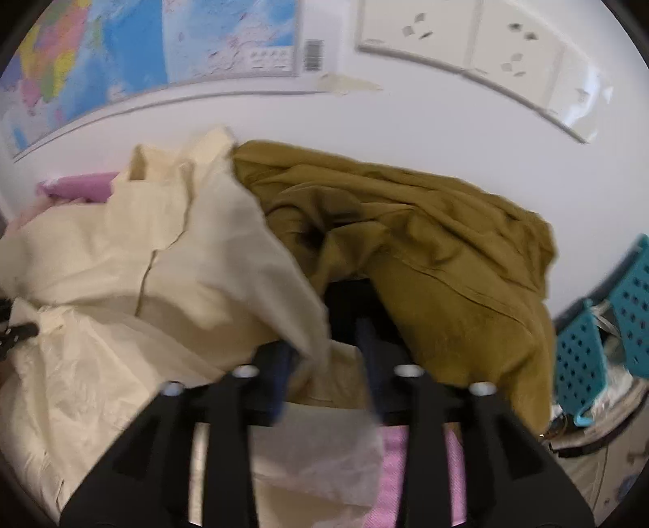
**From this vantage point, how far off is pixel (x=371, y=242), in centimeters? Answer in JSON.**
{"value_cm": 14.5}

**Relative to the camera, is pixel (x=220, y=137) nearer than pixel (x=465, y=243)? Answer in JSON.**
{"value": false}

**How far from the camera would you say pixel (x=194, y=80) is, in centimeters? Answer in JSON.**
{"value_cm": 15.4}

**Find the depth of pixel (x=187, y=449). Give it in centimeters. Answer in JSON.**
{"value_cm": 5.3}

